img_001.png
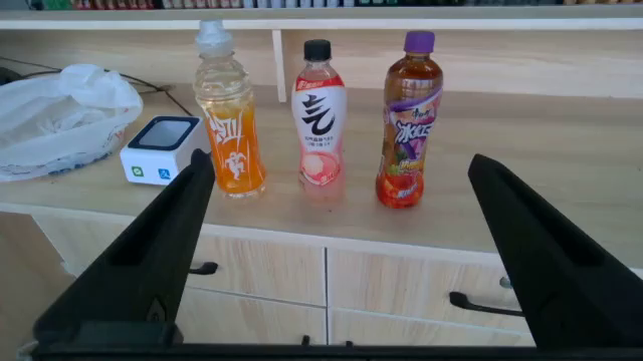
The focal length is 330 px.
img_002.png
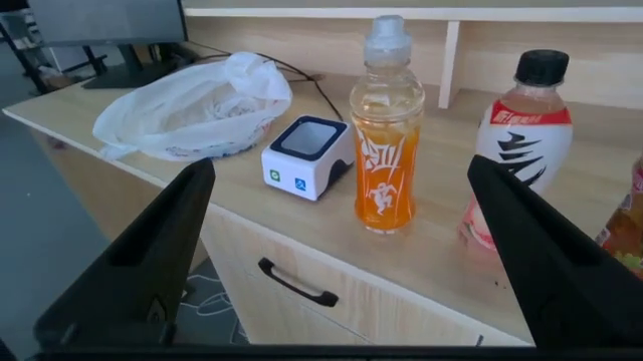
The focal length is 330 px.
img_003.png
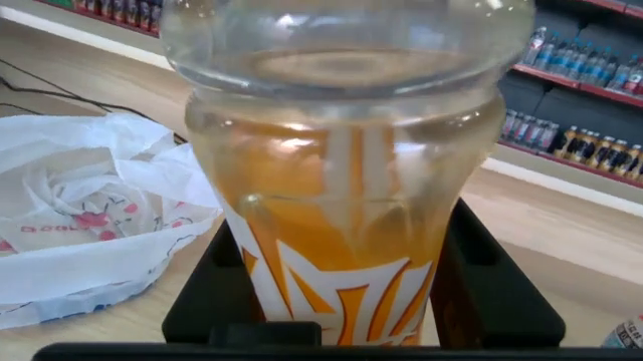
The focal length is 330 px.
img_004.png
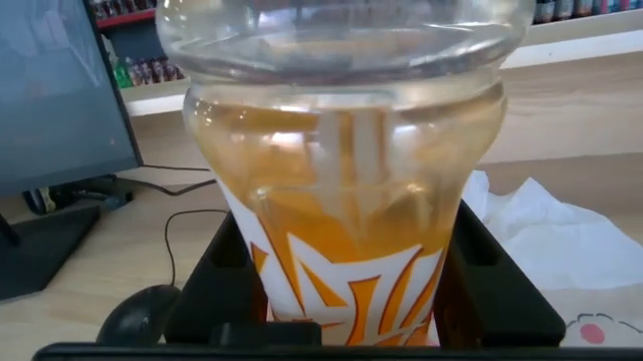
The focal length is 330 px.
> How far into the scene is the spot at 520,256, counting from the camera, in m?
0.201 meters, roughly.
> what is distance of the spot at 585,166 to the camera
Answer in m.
Around 0.413 meters.
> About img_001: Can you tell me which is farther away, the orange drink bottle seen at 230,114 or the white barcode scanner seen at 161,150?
The white barcode scanner is more distant.
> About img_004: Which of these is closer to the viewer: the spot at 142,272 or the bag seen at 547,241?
The bag seen at 547,241, it seems.
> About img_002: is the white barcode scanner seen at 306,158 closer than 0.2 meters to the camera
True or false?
False.
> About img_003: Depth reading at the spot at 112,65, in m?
The depth is 0.612 meters.
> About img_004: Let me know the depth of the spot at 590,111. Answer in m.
0.403 meters, roughly.
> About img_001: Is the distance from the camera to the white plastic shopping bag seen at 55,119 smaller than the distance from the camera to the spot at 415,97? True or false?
False.
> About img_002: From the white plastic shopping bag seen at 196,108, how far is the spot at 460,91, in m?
Roughly 0.548 meters in a straight line.
